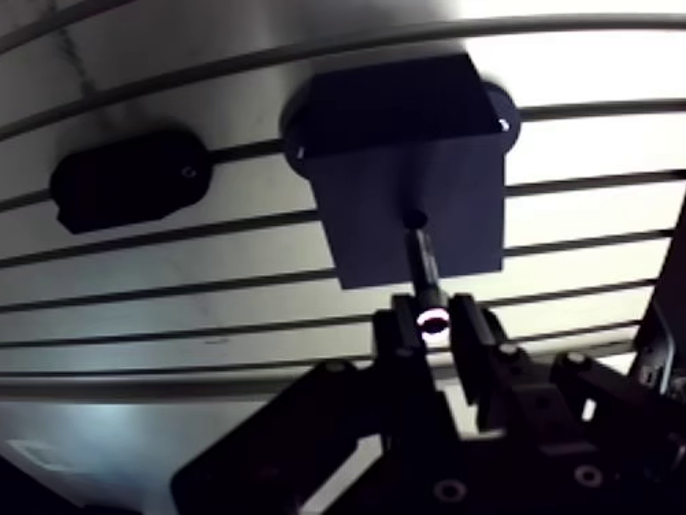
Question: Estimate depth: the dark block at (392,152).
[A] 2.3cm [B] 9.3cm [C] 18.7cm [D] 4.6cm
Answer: C

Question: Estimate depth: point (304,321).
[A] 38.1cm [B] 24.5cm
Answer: A

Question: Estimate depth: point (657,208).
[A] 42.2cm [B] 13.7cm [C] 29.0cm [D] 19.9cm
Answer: C

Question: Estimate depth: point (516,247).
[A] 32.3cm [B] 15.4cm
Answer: A

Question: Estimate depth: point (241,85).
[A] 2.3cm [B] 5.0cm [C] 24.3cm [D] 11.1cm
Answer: C

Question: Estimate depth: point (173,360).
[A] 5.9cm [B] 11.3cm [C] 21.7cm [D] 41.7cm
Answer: D

